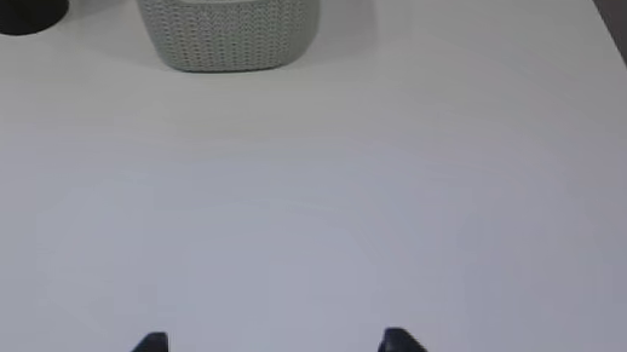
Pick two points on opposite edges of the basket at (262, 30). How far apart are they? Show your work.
Physical span ≈ 14.4 cm
Edges: (142, 13), (317, 13)
Span in pixels = 317 - 142 = 175 px
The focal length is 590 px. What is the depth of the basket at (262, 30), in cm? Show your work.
Distance from the camera = focal length * physical span / span in pixels = 590 * 14.4 / 175 = 48.5 cm
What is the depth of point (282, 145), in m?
0.460
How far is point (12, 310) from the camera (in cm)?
37.6
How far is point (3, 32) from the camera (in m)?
0.551
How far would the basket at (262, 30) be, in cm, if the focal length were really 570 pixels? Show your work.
Distance from the camera = focal length * physical span / span in pixels = 570 * 14.4 / 175 = 46.9 cm
